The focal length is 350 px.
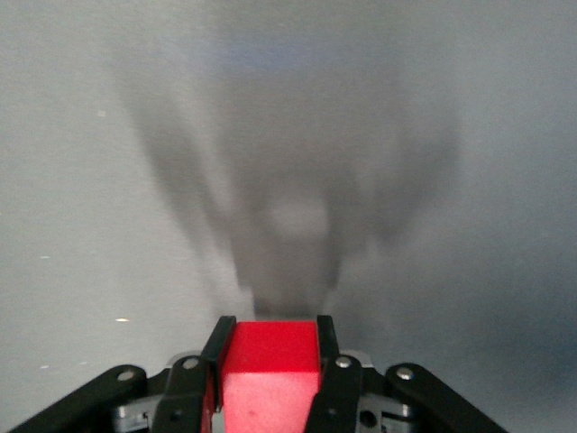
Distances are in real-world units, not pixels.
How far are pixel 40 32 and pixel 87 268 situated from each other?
0.106 meters

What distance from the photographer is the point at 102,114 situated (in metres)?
0.151

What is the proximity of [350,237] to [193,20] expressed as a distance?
118mm

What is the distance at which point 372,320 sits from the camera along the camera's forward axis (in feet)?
0.624

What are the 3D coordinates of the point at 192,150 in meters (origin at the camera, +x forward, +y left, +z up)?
(0.157, 0.044, 0.031)

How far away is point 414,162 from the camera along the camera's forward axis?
16.2cm

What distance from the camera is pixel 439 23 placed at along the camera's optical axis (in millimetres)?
143

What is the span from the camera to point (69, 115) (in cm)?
15.1

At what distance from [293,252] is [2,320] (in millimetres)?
160

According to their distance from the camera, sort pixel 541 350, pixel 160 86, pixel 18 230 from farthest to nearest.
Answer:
1. pixel 541 350
2. pixel 18 230
3. pixel 160 86

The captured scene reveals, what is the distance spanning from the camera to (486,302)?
0.188 meters

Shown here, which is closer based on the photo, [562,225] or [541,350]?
[562,225]

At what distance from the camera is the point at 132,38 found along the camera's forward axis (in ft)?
0.464

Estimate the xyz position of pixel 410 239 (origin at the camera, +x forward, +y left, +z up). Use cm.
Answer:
(17.5, -6.0, -1.1)

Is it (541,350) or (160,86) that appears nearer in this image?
(160,86)

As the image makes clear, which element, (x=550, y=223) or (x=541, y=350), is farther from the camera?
(x=541, y=350)

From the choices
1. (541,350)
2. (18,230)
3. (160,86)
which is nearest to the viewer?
(160,86)

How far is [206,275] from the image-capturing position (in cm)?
17.8

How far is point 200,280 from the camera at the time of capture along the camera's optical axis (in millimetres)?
179

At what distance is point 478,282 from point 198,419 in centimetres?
15.8

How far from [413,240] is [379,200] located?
0.028 m

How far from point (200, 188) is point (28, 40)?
0.090 meters

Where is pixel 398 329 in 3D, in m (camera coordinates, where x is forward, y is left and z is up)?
(0.193, -0.060, -0.062)
